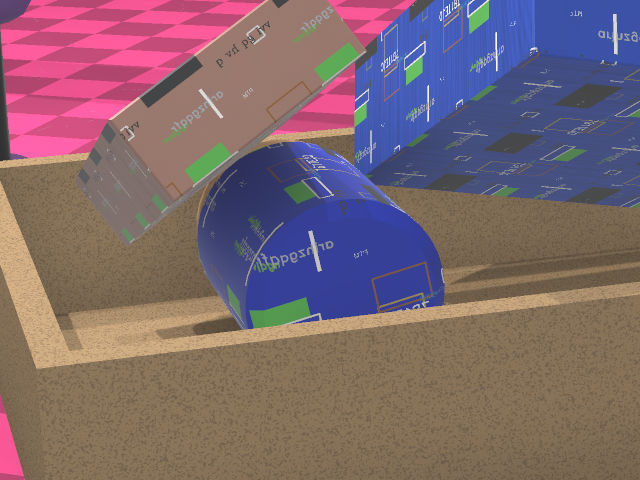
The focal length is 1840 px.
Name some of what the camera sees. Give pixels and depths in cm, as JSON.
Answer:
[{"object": "box", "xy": [214, 111], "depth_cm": 63.9}]

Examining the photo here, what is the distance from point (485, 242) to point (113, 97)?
44.6 centimetres

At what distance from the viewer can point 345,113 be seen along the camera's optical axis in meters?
1.209

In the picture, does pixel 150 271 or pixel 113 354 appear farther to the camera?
pixel 150 271

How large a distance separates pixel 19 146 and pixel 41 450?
1.867 feet

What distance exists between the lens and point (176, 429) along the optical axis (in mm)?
609

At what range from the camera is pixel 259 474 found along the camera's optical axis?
62.2cm

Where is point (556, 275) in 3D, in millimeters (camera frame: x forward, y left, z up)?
(881, -113, -17)

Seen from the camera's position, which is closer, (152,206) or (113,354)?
(113,354)

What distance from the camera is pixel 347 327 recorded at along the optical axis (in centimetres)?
61.8

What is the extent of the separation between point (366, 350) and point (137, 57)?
807mm

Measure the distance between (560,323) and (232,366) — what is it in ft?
0.381

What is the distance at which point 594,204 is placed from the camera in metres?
0.906

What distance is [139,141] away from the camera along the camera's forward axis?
63.3 centimetres

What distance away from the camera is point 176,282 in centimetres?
86.0

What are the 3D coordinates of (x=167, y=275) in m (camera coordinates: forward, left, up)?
(0.858, 0.071, -0.017)

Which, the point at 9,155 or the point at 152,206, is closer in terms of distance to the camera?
the point at 152,206

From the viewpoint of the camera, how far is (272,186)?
75.9 centimetres
